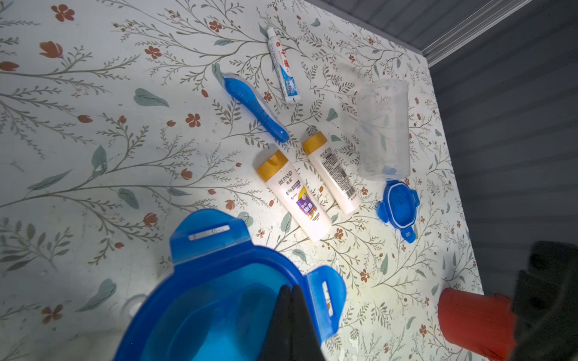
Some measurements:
Input: Depth estimate for point (153, 246), please. (Unit: meters)
Output: 0.193 meters.
Input: Distance of point (156, 20) from the lens in meters?
Output: 0.233 meters.
Input: Can you tell how far point (253, 21) is from the camera in meters?
Output: 0.299 meters.
Input: Going by depth from the camera, is point (233, 68) the nearer one relative to point (466, 321)? Yes or no?
Output: Yes.
Input: How much is the distance from point (153, 246) to point (156, 20) in meters?
Output: 0.237 meters.
